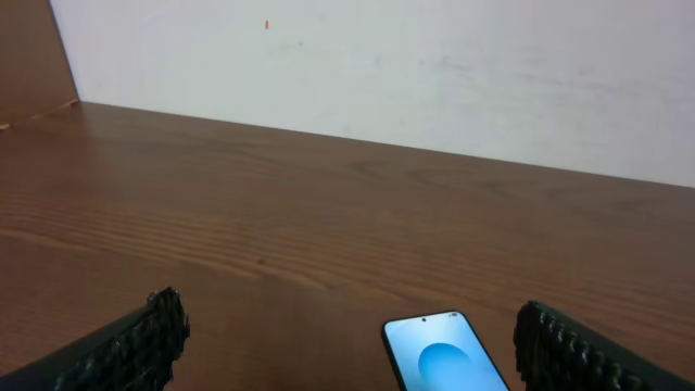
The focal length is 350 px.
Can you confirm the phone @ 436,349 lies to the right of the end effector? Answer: yes
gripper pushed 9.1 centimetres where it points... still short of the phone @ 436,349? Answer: yes
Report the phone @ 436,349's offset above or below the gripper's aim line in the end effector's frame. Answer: 15.1 centimetres down
